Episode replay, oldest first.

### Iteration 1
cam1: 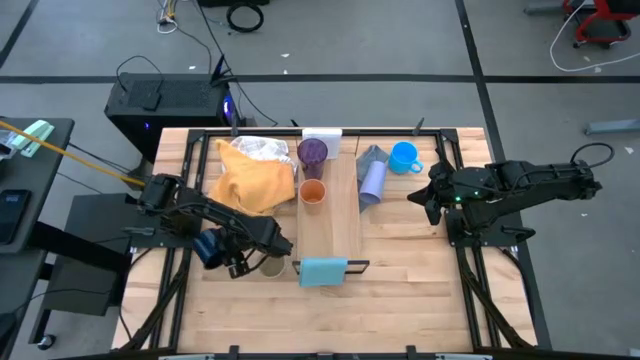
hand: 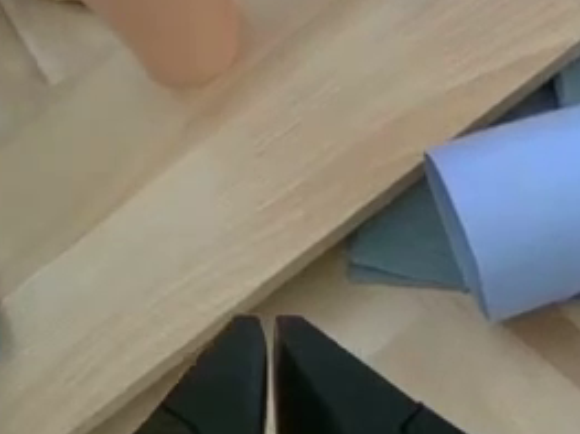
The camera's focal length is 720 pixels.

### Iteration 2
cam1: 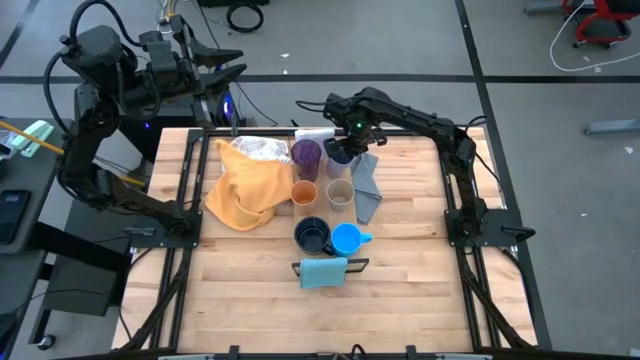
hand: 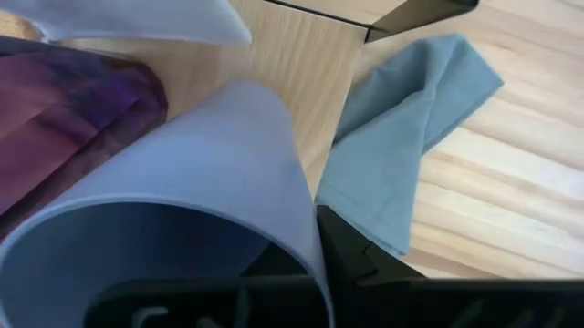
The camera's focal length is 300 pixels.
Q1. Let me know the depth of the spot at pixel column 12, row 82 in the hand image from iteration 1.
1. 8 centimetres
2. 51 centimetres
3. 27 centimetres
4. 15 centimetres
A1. 2.

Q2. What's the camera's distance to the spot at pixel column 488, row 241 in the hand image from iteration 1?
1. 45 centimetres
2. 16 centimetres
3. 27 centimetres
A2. 3.

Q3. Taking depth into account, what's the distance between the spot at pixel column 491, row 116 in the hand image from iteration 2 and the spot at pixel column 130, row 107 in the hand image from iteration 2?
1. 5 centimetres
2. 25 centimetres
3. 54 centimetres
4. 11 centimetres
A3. 2.

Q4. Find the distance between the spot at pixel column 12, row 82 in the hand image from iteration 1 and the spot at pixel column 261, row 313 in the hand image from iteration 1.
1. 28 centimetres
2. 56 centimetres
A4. 1.

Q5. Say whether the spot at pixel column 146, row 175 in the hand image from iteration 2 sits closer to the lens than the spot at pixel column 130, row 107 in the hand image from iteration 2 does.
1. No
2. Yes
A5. 2.

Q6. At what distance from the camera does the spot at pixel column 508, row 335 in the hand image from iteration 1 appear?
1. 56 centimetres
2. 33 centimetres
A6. 2.

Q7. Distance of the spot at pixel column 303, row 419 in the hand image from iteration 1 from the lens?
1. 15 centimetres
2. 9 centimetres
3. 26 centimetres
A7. 2.

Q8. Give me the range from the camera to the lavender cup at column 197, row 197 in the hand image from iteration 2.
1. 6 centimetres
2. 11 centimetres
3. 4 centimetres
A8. 1.

